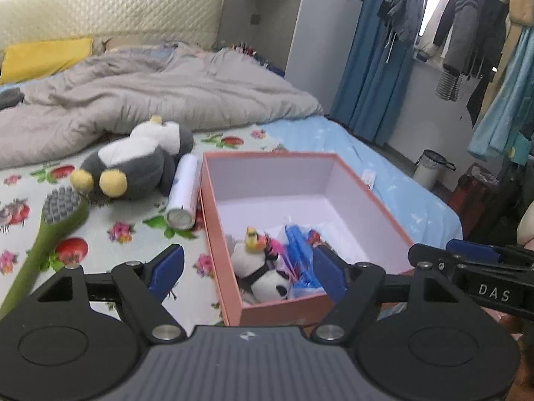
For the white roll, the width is 5.5cm.
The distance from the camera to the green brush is 41.3cm.
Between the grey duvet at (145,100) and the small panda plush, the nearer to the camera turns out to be the small panda plush.
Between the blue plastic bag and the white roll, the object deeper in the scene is the white roll.
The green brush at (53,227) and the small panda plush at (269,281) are 39.3cm apart.
